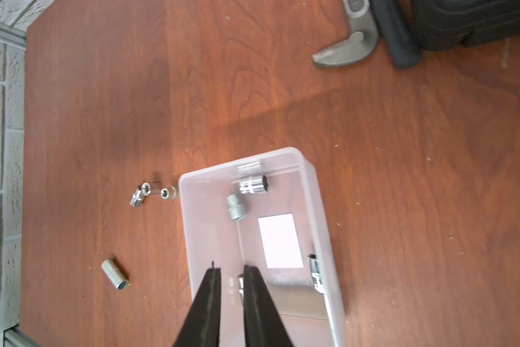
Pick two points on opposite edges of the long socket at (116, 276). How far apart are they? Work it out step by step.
Actual size ≈ 5.1 cm
Opposite edges: (105, 260), (124, 287)
Size in the image = sqrt((124 - 105)^2 + (287 - 260)^2) = 33 px
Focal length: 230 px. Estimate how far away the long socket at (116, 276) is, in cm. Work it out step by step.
Distance from the camera = focal length * actual size / size in the image = 230 * 5.1 / 33 = 35.5 cm
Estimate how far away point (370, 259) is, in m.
0.185
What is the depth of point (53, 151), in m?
0.496
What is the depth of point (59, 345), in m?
0.441
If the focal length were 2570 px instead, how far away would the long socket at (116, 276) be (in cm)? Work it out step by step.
Distance from the camera = focal length * actual size / size in the image = 2570 * 5.1 / 33 = 397.2 cm
